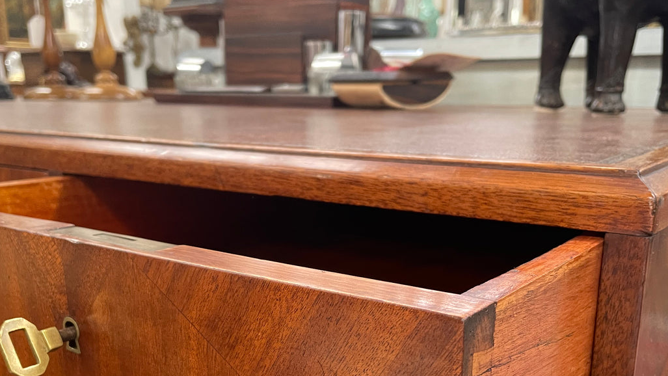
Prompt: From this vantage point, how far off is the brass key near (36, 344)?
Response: 52.6 centimetres

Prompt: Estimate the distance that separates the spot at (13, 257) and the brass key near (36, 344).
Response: 5.1 centimetres

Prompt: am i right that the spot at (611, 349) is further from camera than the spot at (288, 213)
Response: no

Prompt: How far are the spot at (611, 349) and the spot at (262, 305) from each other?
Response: 18.2 centimetres

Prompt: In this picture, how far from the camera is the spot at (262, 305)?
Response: 48.3 centimetres

